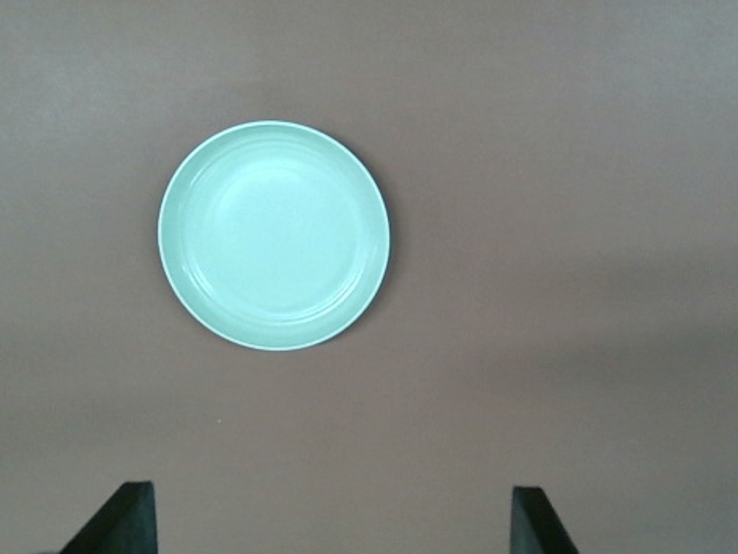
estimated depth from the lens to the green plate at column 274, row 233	54.0cm
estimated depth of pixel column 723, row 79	50.8cm
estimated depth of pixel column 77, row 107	52.6cm
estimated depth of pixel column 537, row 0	50.0cm
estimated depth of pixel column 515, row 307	55.3cm
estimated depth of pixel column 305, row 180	52.8cm
